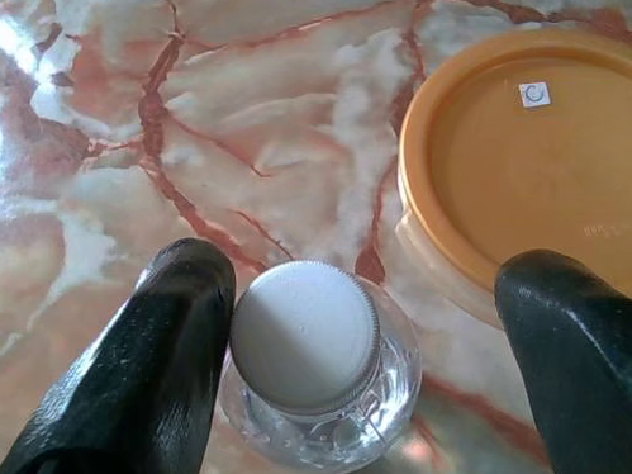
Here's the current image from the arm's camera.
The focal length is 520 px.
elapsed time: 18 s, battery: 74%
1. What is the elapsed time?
The elapsed time is 18 seconds.
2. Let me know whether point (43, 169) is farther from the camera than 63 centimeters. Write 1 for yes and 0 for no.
0
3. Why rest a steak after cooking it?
Resting a steak helps it keep its juices when it is cut.
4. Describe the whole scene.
Two black gripper fingers reach over a shiny marbled surface with reddish-brown veins. A clear bottle with a white cap stands by the left finger, and a round container with an orange lid sits at the upper right. The lid has a small white label marked with a letter C.
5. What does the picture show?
It shows a clear bottle with a white cap near two black gripper fingers, beside a container with an orange lid on a marbled surface.
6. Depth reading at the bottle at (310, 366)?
9.0 centimeters
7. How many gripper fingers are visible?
There are two gripper fingers visible.
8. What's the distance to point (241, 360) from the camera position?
9.3 centimeters
